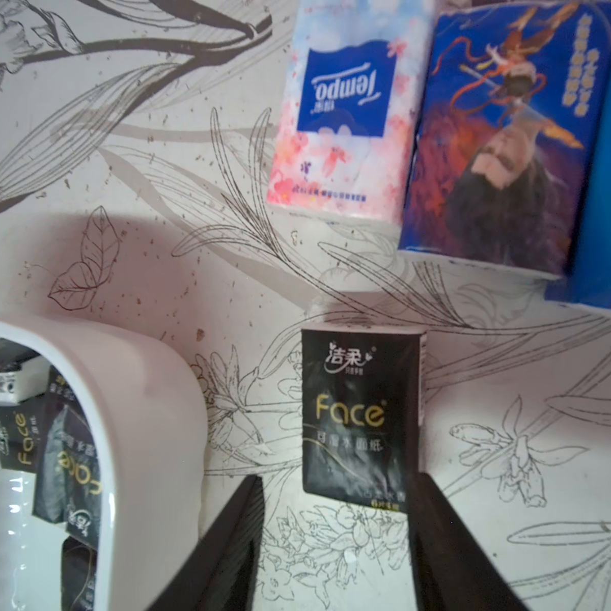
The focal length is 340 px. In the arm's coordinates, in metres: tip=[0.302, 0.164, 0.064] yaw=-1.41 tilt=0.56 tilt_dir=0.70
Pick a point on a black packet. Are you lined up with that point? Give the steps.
Black packet: pixel (362, 363)
Going straight down, the gripper lands at: (366, 448)
Offset right in the picture ≈ -0.001 m
Offset up in the picture ≈ 0.029 m
Picture right, in the arm's axes = (cos(yaw), sin(yaw)) = (cos(-1.41), sin(-1.41)) = (0.160, -0.987)
Picture up, in the arm's axes = (-sin(yaw), cos(yaw)) = (0.987, 0.160)
Move = offset right × picture right + offset up × picture up = -0.001 × (0.160, -0.987) + 0.029 × (0.987, 0.160) = (0.028, 0.006) m
Goal = tip + move = (0.302, 0.164) + (0.028, 0.006) = (0.330, 0.170) m
Length of the move = √(0.028² + 0.006²) = 0.029 m
Lined up (within 0.02 m)? 0.029 ≥ 0.02, so no
